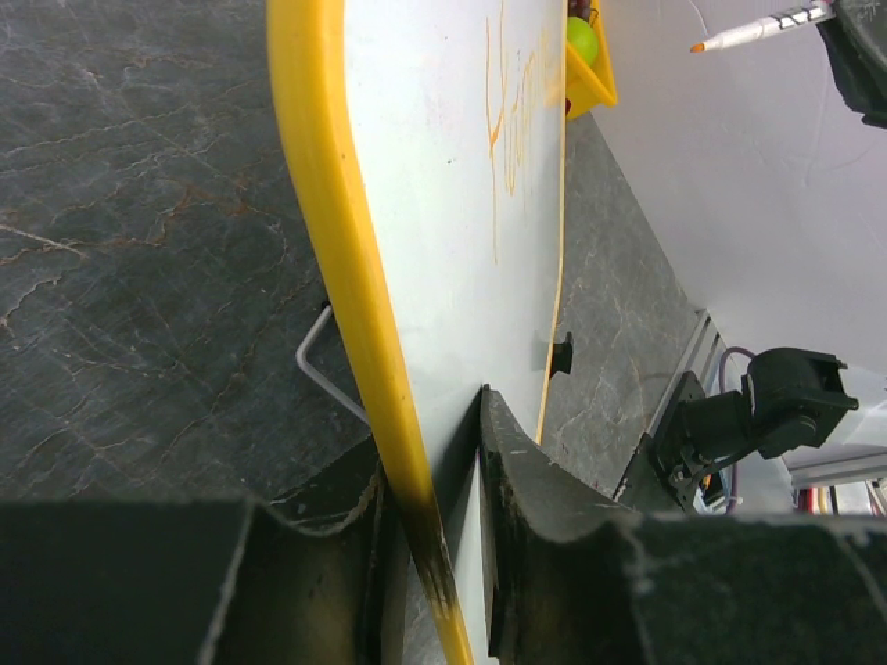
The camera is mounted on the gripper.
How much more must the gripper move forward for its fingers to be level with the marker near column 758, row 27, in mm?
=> 204mm
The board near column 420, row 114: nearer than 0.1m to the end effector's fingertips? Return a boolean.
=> True
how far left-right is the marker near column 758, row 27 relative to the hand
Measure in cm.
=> 15.5cm right
